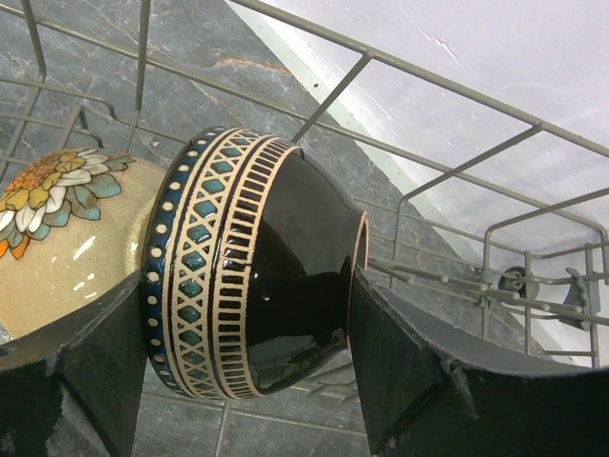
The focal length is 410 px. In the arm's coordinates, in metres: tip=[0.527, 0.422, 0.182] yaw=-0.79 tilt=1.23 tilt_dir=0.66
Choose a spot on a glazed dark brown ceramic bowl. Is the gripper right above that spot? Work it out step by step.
Glazed dark brown ceramic bowl: pixel (258, 230)
Going straight down, the gripper lands at: (250, 276)
Offset right in the image ≈ -0.008 m
Offset up in the image ≈ 0.006 m
Image right, in the arm's axes = (cos(yaw), sin(yaw)) = (cos(-0.79), sin(-0.79)) = (0.704, -0.710)
Image up, in the arm's axes = (-sin(yaw), cos(yaw)) = (0.710, 0.704)
Move = offset right * image right + offset up * image up = -0.008 * (0.704, -0.710) + 0.006 * (0.710, 0.704) = (-0.001, 0.010) m
Target = tip + move = (0.527, 0.422) + (-0.001, 0.010) = (0.526, 0.432) m
Distance to move = sqrt((-0.001)^2 + 0.010^2) = 0.010 m
Lined up (within 0.02 m)? 0.010 < 0.02, so yes
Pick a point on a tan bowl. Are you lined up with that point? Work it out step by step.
Tan bowl: pixel (70, 214)
Going straight down, the gripper lands at: (250, 276)
Offset right in the image ≈ -0.067 m
Offset up in the image ≈ 0.029 m
Image right, in the arm's axes = (cos(yaw), sin(yaw)) = (cos(-0.79), sin(-0.79)) = (0.704, -0.710)
Image up, in the arm's axes = (-sin(yaw), cos(yaw)) = (0.710, 0.704)
Move = offset right * image right + offset up * image up = -0.067 * (0.704, -0.710) + 0.029 * (0.710, 0.704) = (-0.027, 0.068) m
Target = tip + move = (0.527, 0.422) + (-0.027, 0.068) = (0.500, 0.490) m
Distance to move = sqrt((-0.027)^2 + 0.068^2) = 0.073 m
Lined up (within 0.02 m)? 0.073 >= 0.02, so no
